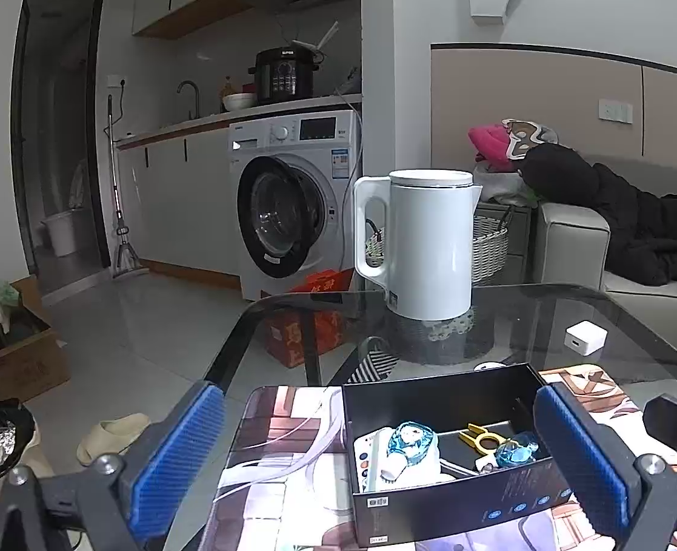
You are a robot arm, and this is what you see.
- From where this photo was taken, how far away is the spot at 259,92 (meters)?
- 1.45 m.
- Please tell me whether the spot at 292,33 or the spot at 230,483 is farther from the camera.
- The spot at 292,33.
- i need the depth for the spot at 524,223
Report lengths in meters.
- 1.22 m.
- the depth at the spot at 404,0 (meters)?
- 1.11 m.
